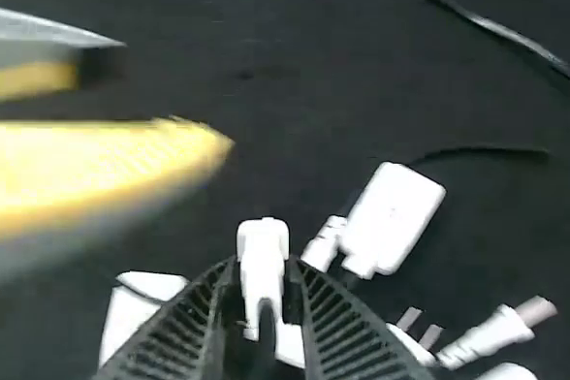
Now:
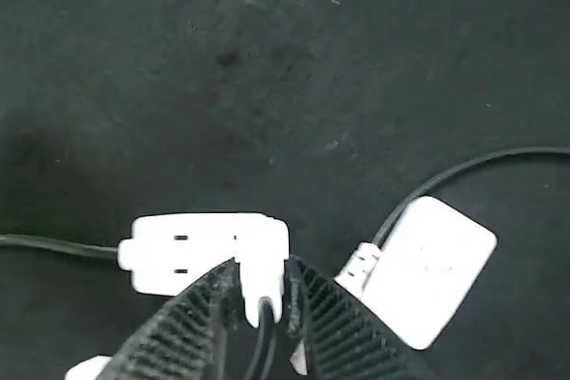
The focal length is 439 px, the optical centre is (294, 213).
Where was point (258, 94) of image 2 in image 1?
[259, 100]
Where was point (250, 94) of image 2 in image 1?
[253, 100]
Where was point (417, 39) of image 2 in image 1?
[370, 59]
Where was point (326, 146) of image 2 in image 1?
[309, 131]
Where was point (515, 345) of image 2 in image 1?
[463, 264]
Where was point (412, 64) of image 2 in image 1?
[368, 75]
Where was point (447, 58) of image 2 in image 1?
[392, 70]
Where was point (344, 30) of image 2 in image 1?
[319, 57]
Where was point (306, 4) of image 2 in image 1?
[291, 42]
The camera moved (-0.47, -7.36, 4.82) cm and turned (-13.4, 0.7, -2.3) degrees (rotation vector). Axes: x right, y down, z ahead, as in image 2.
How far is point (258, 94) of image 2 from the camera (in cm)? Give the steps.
Match in image 1: (259, 100)
Lens distortion: small
Without the rotation = (259, 100) rotated by (13.4, -0.7, 2.3) degrees = (257, -21)
Disparity in y = -21 - 94 = -115 px
Pixels from centre = -21 - 213 = -234 px
Depth = (focal length * move down - pixels from centre * move ahead) / disparity = (439 * (-7.36) - (-234) * 4.82) / (-115) = (-3231.04 - (-1127.88)) / (-115) = -2103.16 / (-115) = 18.3 cm
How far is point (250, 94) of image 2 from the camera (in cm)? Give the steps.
Match in image 1: (253, 100)
Lens distortion: small
Without the rotation = (253, 100) rotated by (13.4, -0.7, 2.3) degrees = (251, -21)
Disparity in y = -21 - 94 = -115 px
Pixels from centre = -21 - 213 = -234 px
Depth = (focal length * move down - pixels from centre * move ahead) / disparity = (439 * (-7.36) - (-234) * 4.82) / (-115) = (-3231.04 - (-1127.88)) / (-115) = -2103.16 / (-115) = 18.3 cm
